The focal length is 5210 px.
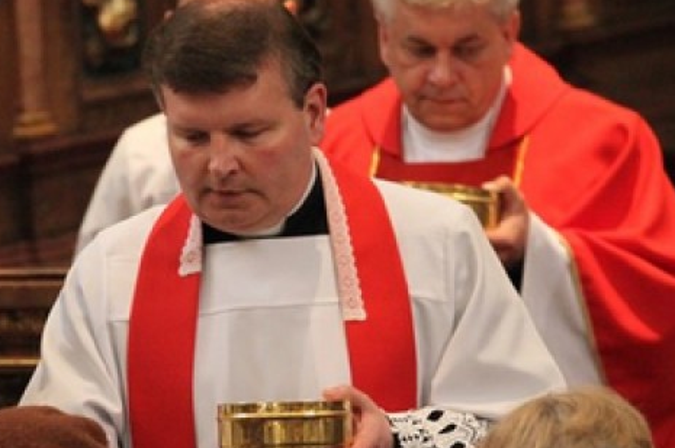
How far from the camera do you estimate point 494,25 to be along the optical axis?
9867mm

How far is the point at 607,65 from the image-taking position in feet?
71.4

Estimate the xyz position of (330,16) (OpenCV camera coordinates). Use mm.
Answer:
(-26, -743, 18678)

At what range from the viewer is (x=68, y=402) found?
764 cm

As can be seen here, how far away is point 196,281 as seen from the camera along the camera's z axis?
7.79 m

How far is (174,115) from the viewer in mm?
7460

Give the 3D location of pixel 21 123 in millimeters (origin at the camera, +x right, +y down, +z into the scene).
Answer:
(-981, -310, 16146)

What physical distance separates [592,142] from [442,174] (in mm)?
310

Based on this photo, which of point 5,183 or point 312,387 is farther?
point 5,183

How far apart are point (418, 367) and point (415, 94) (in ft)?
7.93

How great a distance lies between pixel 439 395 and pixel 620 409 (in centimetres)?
153

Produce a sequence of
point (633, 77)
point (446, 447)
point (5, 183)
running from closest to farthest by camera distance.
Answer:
point (446, 447) < point (5, 183) < point (633, 77)

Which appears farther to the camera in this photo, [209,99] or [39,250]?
[39,250]

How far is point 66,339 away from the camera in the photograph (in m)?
7.85

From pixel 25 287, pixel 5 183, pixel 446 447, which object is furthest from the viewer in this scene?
pixel 5 183

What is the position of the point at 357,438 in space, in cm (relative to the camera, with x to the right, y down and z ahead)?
(3, 30, 721)

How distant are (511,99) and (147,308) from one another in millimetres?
2813

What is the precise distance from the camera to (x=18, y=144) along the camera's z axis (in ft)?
53.0

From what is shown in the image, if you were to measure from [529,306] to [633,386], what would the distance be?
0.43 m

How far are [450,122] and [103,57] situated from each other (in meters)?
6.47

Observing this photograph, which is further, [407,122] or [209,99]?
[407,122]

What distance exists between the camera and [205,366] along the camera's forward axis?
306 inches

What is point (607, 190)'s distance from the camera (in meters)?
10.5
